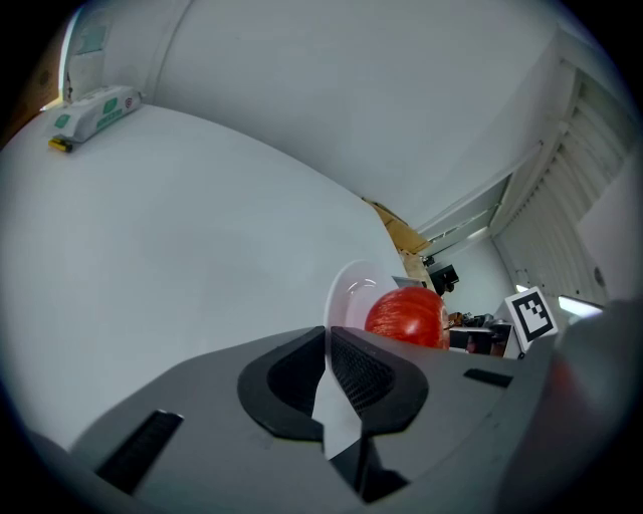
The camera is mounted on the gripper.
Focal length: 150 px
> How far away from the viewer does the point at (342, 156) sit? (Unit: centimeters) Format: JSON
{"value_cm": 53.2}
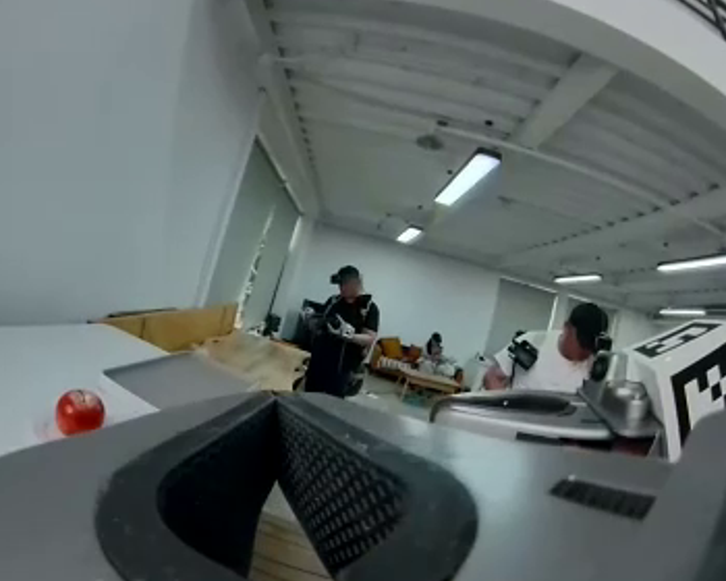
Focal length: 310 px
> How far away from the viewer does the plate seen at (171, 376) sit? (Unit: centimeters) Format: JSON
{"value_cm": 68.8}
